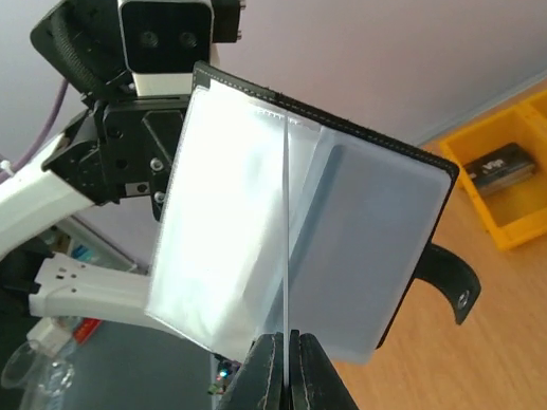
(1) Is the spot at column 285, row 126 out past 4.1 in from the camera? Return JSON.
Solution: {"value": true}
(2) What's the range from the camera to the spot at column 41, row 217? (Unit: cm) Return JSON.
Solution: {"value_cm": 37.8}
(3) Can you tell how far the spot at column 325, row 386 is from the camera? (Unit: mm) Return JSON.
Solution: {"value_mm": 65}
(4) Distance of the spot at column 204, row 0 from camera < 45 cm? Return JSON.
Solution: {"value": true}
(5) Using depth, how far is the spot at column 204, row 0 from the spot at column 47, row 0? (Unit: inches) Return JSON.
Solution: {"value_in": 19.7}
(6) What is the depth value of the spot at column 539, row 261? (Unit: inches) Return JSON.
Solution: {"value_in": 19.7}
